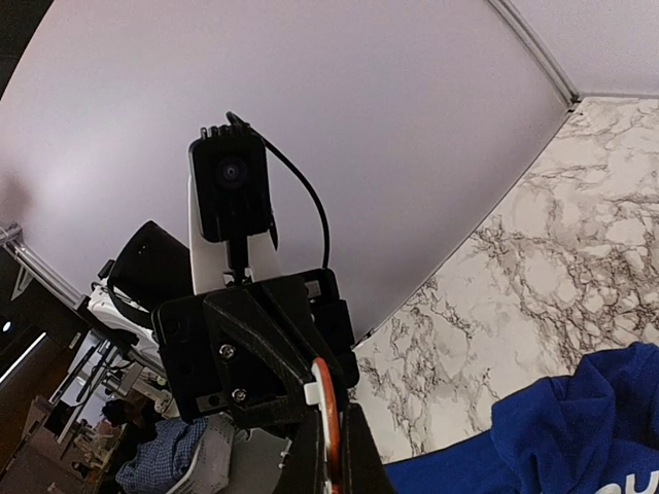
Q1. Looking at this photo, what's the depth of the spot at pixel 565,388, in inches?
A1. 7.5 inches

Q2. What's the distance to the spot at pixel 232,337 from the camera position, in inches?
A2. 5.5 inches

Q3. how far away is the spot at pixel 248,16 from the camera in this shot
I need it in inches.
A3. 20.1 inches

